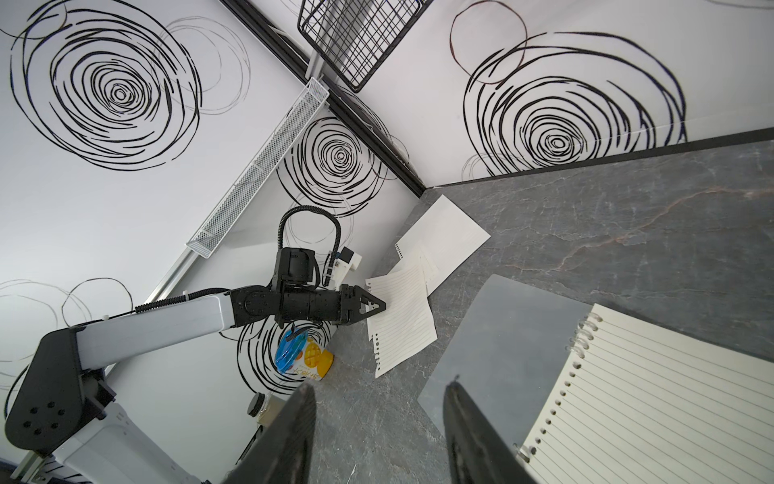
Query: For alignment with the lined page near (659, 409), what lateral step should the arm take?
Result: Right: 8.6 inches
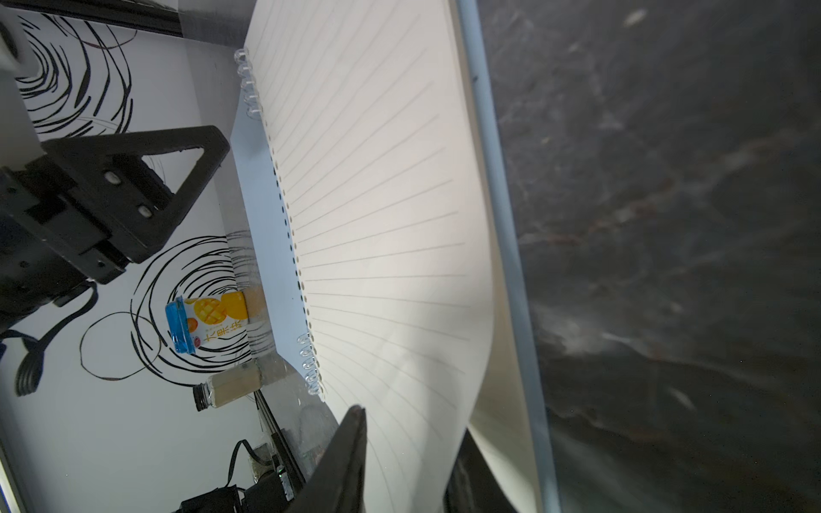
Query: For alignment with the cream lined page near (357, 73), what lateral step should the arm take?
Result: Left: 0.6 inches
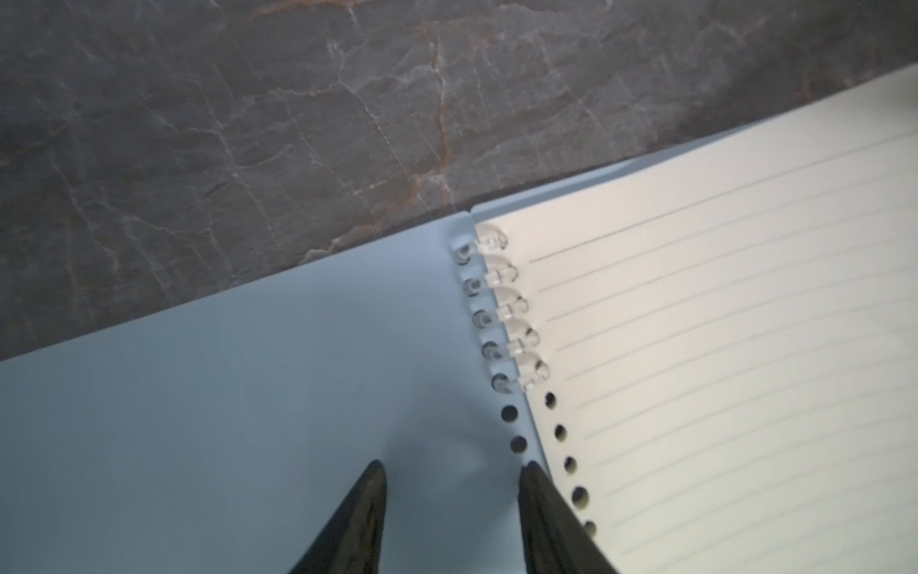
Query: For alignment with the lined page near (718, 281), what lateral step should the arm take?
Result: Right: 3.5 inches
